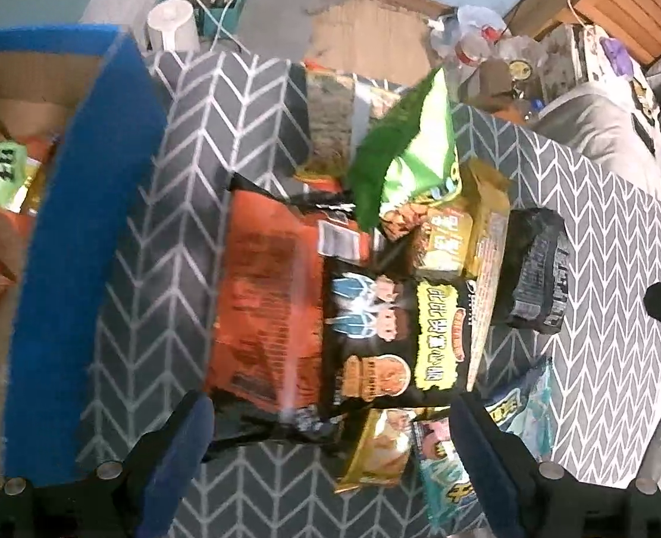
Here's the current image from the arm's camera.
- Depth of the black cartoon bag from the viewer? Tell me briefly.
- 7.7in or so.
- What's the straight distance from pixel (71, 467) over to pixel (94, 297)? Tell me briefly.
- Somewhere around 5.2in.
- how far away is the light-blue pack from the camera in this shot
Tell me briefly.
- Maybe 8.6in.
- Estimate how far from the lens pixel (50, 386) is. Tell me briefly.
- Depth: 5.9in.
- Give the depth of the black pack at (534, 272) relative to the camera. Tell me briefly.
- About 10.2in.
- Depth to the green bag at (409, 153), please. Tell me briefly.
- Estimated at 5.6in.
